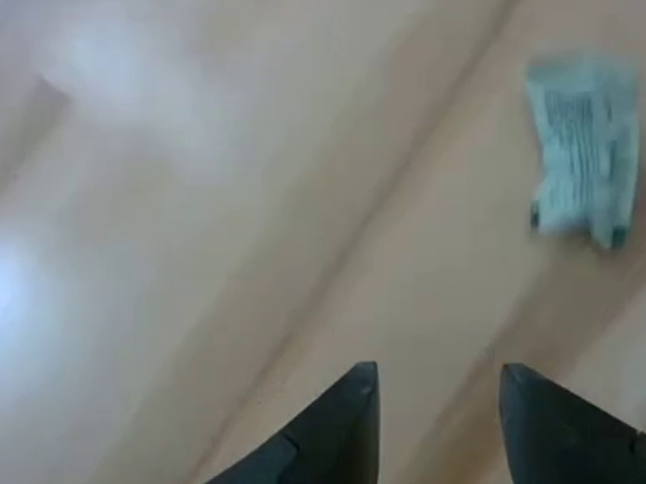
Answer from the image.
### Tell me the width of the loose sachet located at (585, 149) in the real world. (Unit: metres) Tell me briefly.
The breadth of the loose sachet located at (585, 149) is about 0.028 metres.

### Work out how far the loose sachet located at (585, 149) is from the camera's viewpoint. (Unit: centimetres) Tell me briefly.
The z-distance from the camera to the loose sachet located at (585, 149) is 15.8 centimetres.

